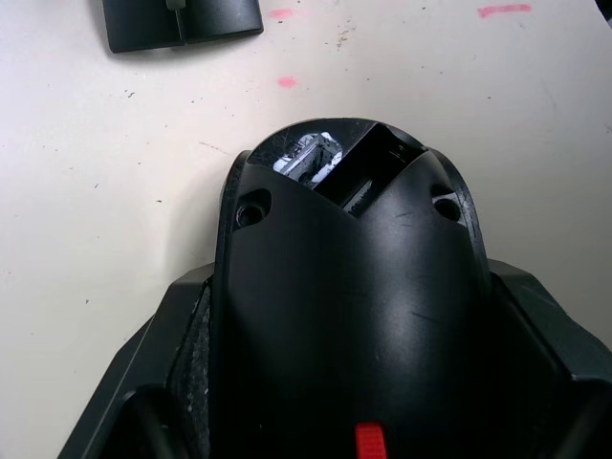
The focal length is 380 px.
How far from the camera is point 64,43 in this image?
129 mm

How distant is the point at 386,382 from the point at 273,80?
0.101 m

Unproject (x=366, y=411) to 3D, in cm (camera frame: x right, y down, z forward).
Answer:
(1.1, 3.4, 7.0)

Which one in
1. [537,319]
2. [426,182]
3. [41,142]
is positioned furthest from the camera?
[41,142]

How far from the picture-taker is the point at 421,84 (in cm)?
13.0

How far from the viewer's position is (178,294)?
2.91 inches

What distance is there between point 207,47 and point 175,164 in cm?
4.8

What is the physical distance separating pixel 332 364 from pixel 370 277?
1.9 cm

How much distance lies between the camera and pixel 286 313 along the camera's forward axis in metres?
0.074

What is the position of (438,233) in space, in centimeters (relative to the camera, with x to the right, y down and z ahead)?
(2.9, 0.1, 8.2)

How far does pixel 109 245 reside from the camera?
0.103 m

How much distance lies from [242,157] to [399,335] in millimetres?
56

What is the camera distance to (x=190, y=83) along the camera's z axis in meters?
0.124

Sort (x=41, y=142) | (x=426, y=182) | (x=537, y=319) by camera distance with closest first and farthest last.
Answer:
1. (x=537, y=319)
2. (x=426, y=182)
3. (x=41, y=142)

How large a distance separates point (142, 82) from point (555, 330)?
0.132 meters

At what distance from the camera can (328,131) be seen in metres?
0.093

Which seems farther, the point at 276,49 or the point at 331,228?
the point at 276,49

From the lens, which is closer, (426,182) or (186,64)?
(426,182)

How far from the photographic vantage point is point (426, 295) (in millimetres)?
77

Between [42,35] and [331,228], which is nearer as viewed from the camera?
[331,228]

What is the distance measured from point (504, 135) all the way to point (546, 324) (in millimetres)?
79

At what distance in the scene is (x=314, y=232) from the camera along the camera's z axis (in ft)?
0.262

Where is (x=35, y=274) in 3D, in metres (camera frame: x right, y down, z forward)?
(-0.073, 0.013, 0.100)
